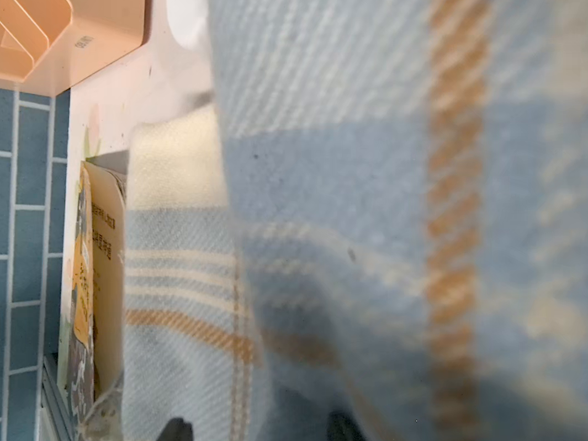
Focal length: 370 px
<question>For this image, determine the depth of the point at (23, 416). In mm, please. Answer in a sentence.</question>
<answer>The point at (23, 416) has a depth from the camera of 499 mm.</answer>
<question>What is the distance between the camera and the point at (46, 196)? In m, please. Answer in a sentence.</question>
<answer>Relative to the camera, the point at (46, 196) sits at a depth of 0.473 m.</answer>
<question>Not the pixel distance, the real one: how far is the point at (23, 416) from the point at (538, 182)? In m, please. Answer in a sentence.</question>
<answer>The direct distance between the point at (23, 416) and the point at (538, 182) works out to 0.673 m.</answer>
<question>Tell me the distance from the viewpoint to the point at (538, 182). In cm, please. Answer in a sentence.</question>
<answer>The camera sees the point at (538, 182) at a depth of 5.3 cm.</answer>
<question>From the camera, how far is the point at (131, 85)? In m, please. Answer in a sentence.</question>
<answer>The point at (131, 85) lies at roughly 0.256 m from the camera.</answer>
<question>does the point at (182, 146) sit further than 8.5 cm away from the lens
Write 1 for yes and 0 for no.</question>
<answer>1</answer>
